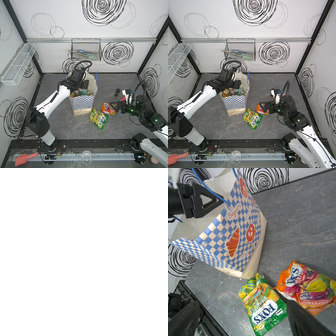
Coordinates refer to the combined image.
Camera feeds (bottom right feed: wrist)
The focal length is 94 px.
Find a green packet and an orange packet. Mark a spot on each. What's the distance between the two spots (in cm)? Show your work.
Green packet: pixel (262, 303), depth ≈ 29.3 cm
Orange packet: pixel (311, 288), depth ≈ 22.3 cm
Offset in the image plane ≈ 12.3 cm
Depth offset = 29.3 - 22.3 = 7.0 cm
Distance = √(offset in the image plane² + depth offset²) = √(12.3² + 7.0²) = 14.2 cm
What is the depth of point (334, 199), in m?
0.328
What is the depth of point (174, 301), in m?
0.417
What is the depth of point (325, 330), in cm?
5.7
